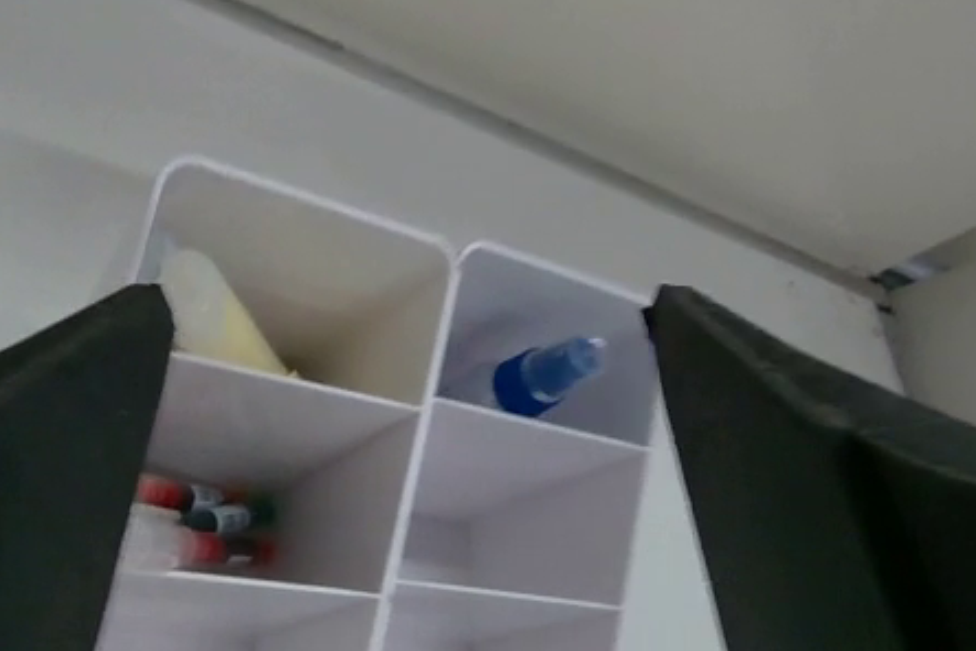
Prompt: Check whether the blue-capped bottle at (546, 372) measures more than 4 centimeters from side to side.
Response: No.

Prompt: Of the containers at (530, 489) and the blue-capped bottle at (546, 372), which lies nearer to the camera? Tell me briefly.
Response: The blue-capped bottle, I think.

Prompt: Camera distance of the yellow bar at (223, 311), in centimeters? Tell me briefly.
Response: Approximately 23.7 centimeters.

